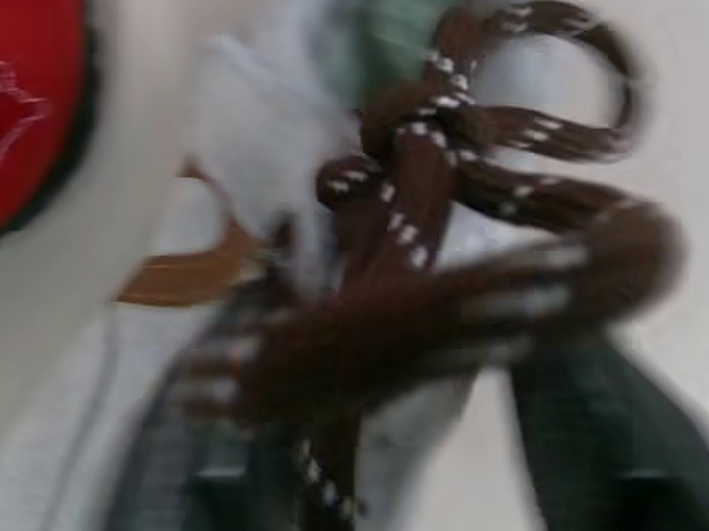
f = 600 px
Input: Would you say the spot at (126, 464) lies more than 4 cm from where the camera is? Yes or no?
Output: Yes
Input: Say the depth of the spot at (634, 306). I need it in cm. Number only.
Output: 6.1
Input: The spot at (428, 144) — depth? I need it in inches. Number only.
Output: 2.9
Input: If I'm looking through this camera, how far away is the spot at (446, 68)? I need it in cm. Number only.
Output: 8.5
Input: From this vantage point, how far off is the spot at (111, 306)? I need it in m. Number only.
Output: 0.100
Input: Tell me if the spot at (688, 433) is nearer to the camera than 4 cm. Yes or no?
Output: No
